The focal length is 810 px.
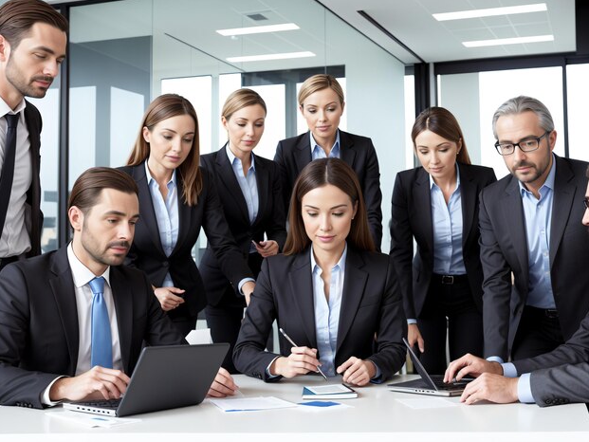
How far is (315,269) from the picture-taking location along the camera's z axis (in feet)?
10.1

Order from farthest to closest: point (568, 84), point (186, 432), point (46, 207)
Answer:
point (568, 84) > point (46, 207) > point (186, 432)

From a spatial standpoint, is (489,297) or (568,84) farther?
(568,84)

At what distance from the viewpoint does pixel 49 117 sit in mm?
6102

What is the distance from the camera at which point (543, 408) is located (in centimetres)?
219

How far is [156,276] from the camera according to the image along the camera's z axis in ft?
11.4

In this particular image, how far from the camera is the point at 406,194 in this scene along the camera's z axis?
3.93 metres

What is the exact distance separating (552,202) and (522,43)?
6483 millimetres

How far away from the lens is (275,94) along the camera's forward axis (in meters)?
5.85

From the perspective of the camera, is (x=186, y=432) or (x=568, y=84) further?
(x=568, y=84)

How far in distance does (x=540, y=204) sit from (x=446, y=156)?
624 mm

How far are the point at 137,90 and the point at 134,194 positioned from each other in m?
3.30

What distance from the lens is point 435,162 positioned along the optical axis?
369 centimetres

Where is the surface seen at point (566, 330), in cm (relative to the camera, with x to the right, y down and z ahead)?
(104, 42, 308)

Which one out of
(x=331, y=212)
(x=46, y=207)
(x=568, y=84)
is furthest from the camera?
(x=568, y=84)

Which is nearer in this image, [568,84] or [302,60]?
[302,60]

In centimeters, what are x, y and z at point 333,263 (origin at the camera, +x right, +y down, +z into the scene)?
(15, 16, 310)

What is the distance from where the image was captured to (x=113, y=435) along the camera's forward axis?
1904mm

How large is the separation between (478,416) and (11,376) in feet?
4.22

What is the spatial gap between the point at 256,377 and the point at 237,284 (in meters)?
0.73

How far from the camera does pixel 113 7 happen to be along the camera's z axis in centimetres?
614

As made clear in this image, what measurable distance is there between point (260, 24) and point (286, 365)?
3.95m

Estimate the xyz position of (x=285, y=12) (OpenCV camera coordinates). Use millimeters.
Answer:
(-73, -1609, 6241)
